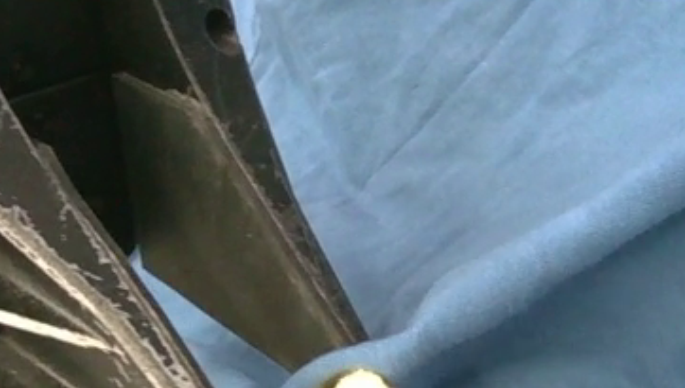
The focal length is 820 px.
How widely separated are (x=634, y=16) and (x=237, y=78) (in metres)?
0.114

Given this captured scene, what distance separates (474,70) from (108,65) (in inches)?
4.75

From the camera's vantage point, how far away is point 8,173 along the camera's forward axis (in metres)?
0.139

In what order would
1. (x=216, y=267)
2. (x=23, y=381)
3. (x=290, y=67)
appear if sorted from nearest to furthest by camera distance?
1. (x=23, y=381)
2. (x=216, y=267)
3. (x=290, y=67)

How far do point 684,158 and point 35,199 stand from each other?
5.20 inches

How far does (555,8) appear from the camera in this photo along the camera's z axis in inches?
9.77

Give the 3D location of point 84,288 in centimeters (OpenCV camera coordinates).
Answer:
(-4.4, 1.6, 14.0)

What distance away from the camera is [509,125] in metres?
0.246

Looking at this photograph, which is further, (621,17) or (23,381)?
(621,17)

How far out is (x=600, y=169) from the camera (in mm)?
214

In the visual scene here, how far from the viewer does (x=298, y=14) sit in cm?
33.0

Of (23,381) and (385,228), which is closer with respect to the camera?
(23,381)

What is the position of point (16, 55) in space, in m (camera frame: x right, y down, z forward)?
(-0.066, -0.027, 0.174)

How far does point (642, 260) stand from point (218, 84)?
0.105m

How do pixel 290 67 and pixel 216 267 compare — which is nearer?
pixel 216 267

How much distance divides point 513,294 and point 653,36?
85mm

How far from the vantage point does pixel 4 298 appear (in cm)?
15.7

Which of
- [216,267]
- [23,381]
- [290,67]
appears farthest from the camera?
[290,67]

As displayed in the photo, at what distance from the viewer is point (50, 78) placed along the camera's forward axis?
18.1 cm

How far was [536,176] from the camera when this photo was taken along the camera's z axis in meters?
0.230

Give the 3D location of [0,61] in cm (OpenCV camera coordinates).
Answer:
(-6.8, -2.6, 17.2)

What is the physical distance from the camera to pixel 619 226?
180 millimetres

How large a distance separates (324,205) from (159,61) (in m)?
0.130
